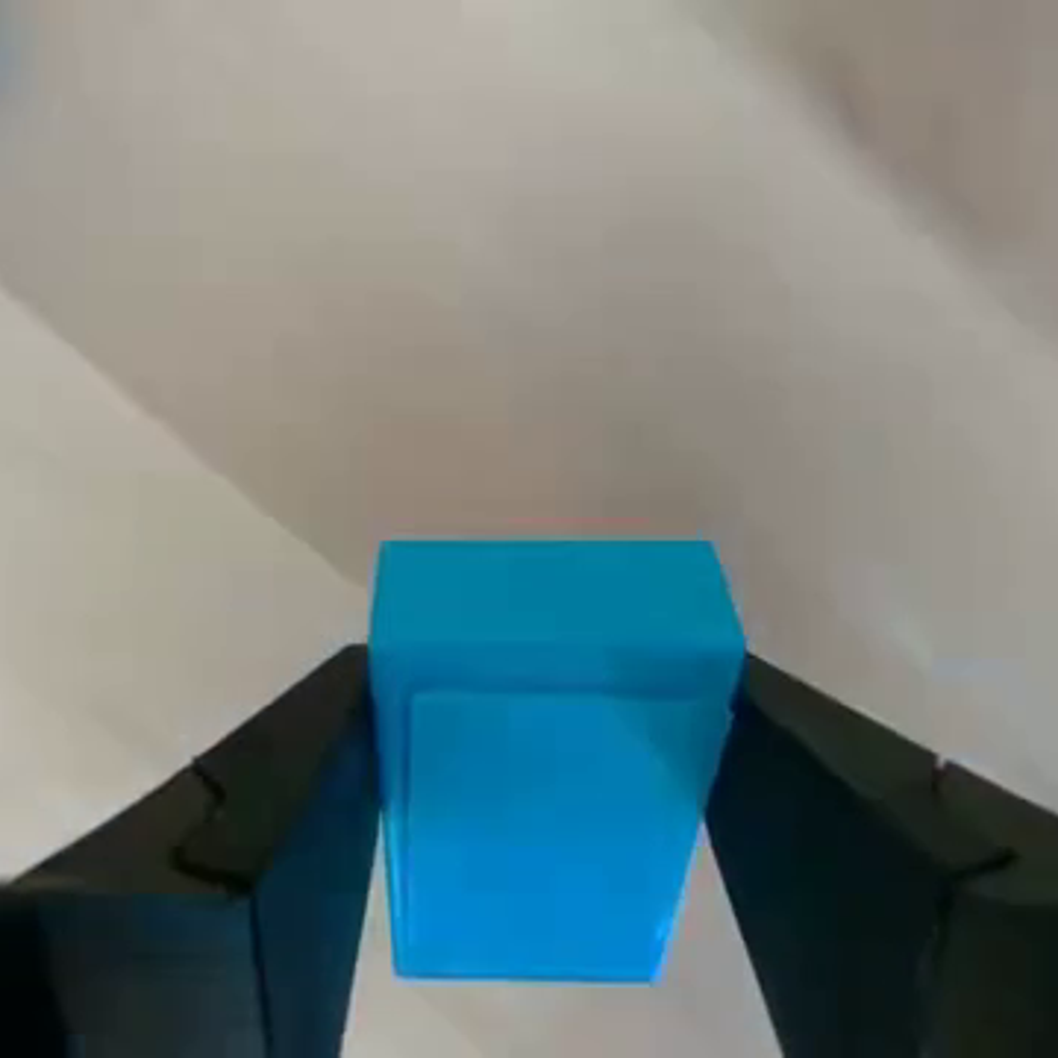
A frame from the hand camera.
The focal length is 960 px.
1. Does the blue block at (556, 648) measure wider than 7 centimetres across? Yes or no?
No.
2. How far does the camera sit from the blue block at (556, 648) (cm)? No need to be exact. Spell it out.
Nine centimetres.
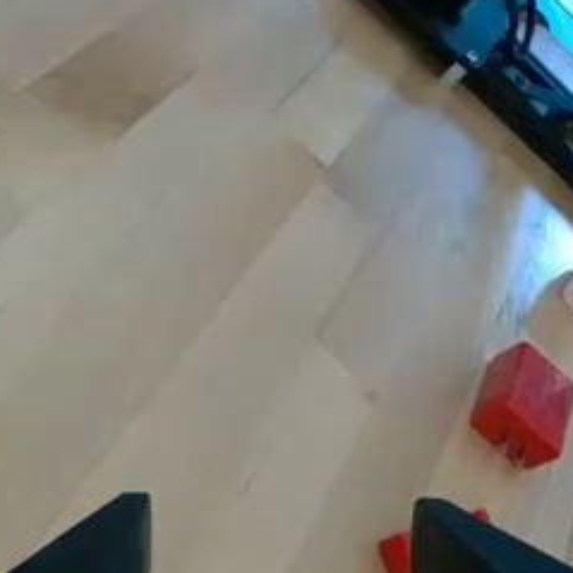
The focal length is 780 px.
3. Does the red block at (521, 413) measure wider than 8 centimetres across? Yes or no?
No.
4. How far does the camera sit from the red block at (521, 413) (cm)? No need to be exact. Spell it out.
Forty-one centimetres.
